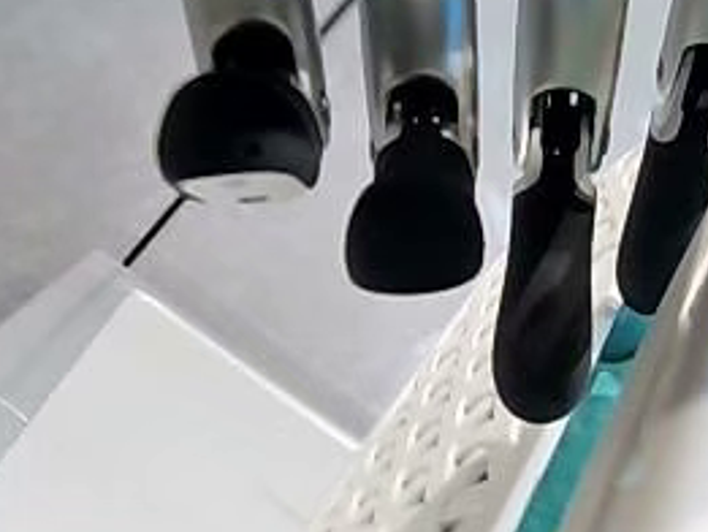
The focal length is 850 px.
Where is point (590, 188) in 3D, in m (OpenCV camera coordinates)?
(0.035, -0.012, 0.124)

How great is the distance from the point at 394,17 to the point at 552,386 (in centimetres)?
5.8

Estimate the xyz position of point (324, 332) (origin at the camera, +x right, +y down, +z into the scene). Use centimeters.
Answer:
(-2.1, 4.6, 58.5)

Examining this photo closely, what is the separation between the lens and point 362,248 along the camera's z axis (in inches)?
5.29

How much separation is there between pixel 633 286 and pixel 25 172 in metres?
0.513

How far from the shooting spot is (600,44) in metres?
0.121

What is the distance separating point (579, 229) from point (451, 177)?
2.3cm

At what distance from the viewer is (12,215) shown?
59.0 cm

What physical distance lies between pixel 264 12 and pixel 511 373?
0.059 m

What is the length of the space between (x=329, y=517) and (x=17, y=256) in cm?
45.2

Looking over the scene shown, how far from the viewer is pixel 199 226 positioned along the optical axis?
598 millimetres

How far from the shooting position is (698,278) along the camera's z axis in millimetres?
79

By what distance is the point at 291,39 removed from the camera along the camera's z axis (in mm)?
122

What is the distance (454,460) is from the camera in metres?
0.152

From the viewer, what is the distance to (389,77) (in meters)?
0.134

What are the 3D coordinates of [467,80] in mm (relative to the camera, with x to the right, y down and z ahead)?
(18, -30, 137)

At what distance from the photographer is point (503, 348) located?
0.121 m
